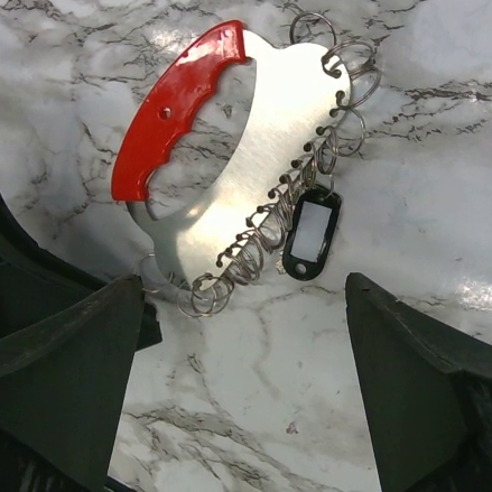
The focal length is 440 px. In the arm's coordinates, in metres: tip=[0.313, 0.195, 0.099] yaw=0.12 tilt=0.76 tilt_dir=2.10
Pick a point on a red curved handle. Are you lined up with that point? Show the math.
Red curved handle: pixel (165, 115)
Going straight down, the gripper lands at: (305, 234)
Gap right in the picture ~ -0.075 m
Gap up in the picture ~ 0.060 m
Picture right, in the arm's axes = (cos(yaw), sin(yaw)) = (cos(0.12), sin(0.12)) = (0.993, 0.120)
Picture up, in the arm's axes = (-sin(yaw), cos(yaw)) = (-0.120, 0.993)
Move = gap right * picture right + gap up * picture up = -0.075 * (0.993, 0.120) + 0.060 * (-0.120, 0.993) = (-0.082, 0.051) m
Goal = tip + move = (0.313, 0.195) + (-0.082, 0.051) = (0.231, 0.246) m
Distance to move = sqrt((-0.082)**2 + 0.051**2) = 0.097 m
Lined up (within 0.02 m)? 0.097 >= 0.02, so no
